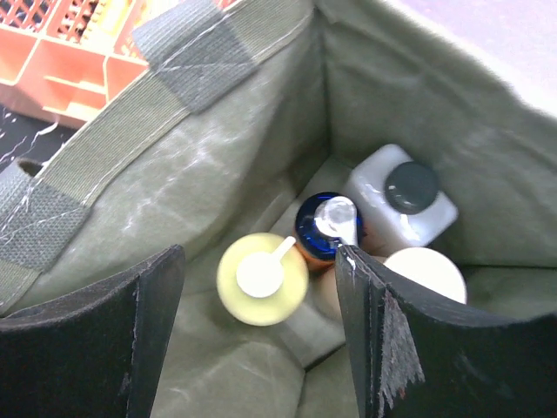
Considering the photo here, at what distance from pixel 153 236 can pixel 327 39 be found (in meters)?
0.15

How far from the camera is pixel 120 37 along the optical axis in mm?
372

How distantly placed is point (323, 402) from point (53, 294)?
0.709ft

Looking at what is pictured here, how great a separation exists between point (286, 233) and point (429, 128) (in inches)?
8.65

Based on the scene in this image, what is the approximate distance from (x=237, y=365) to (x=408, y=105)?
21.2cm

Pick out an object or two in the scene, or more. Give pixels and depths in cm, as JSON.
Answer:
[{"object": "bag", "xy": [218, 174], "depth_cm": 20.6}, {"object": "tan bottle", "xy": [328, 294], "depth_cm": 28.6}, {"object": "orange-and-blue pump", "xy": [330, 225], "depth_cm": 23.1}, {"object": "yellow white-capped bottle", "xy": [262, 279], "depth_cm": 22.8}, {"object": "dark cap", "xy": [402, 200], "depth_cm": 23.1}]

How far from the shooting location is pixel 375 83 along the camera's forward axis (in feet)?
0.65

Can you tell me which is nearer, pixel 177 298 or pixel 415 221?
pixel 177 298

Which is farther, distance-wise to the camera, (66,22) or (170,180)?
(66,22)

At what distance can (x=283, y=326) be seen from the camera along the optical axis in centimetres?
37.5

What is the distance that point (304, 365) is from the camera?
36.2cm

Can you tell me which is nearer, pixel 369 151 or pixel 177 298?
pixel 177 298

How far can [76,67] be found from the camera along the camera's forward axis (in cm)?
40.5

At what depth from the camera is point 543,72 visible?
39.3cm

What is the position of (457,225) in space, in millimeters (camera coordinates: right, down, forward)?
(136, 10, 259)

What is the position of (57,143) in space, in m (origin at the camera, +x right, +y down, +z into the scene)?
(-0.284, -0.088, 0.433)

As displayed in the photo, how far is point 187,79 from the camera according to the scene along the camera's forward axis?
155mm

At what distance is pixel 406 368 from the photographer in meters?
0.08
